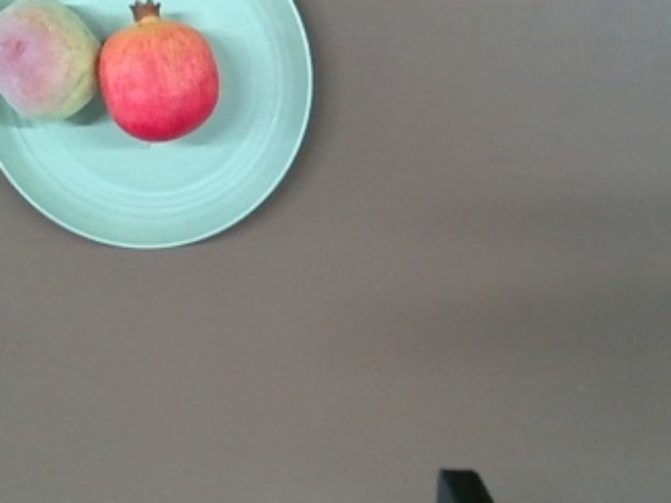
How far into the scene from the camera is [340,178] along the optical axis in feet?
1.844

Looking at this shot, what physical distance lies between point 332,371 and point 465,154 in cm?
18.6

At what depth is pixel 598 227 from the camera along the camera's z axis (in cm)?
58.3

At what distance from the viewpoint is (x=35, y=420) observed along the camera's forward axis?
59.4cm

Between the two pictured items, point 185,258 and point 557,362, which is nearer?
point 185,258

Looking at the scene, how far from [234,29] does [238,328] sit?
215 mm

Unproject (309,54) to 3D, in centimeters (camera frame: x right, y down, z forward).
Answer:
(-1.7, -13.0, 51.4)

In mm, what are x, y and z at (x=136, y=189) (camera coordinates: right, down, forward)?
(-141, -44, 546)

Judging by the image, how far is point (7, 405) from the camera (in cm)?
59.0

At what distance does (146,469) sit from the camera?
2.001 feet

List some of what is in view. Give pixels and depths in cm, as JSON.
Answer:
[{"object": "pomegranate", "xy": [160, 80], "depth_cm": 46.2}, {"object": "green plate", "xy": [217, 164], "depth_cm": 54.4}]

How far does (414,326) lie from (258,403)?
13.0 cm

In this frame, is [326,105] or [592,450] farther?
[592,450]

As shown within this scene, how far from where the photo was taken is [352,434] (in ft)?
2.010

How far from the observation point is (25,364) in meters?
0.582

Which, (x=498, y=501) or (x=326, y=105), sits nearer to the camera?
(x=326, y=105)

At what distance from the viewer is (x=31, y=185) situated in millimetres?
530

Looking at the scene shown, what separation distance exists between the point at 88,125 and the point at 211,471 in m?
0.278
